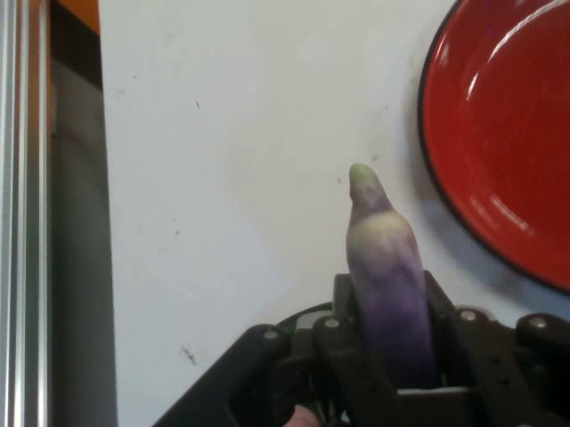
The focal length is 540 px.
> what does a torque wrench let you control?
it lets you control how tightly a bolt or nut is turned.
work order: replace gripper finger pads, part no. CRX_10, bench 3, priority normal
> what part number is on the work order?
the part number is CRX_10.
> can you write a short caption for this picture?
a black gripper holds a purple vegetable over a table next to a plate.
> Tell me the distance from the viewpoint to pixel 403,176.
36.3cm
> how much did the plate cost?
i can't tell what the plate cost from a photo.
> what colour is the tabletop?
white or off-white
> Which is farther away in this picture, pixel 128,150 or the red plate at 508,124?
Pixel 128,150
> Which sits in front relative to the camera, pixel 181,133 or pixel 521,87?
Pixel 521,87
